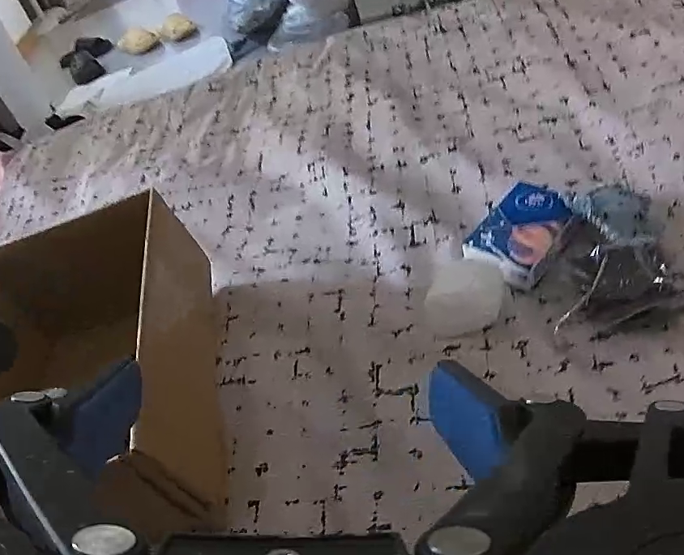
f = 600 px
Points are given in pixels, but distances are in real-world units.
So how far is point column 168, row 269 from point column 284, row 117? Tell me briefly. roughly 294 millimeters
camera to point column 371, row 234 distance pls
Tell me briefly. Point column 371, row 234 sits about 435 millimeters away.
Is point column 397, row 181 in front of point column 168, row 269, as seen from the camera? no
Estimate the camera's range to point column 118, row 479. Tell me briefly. Roughly 242 millimeters.
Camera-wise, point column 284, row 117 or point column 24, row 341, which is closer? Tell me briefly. Closer: point column 24, row 341
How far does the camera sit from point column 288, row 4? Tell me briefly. Looks like 1645 millimeters.
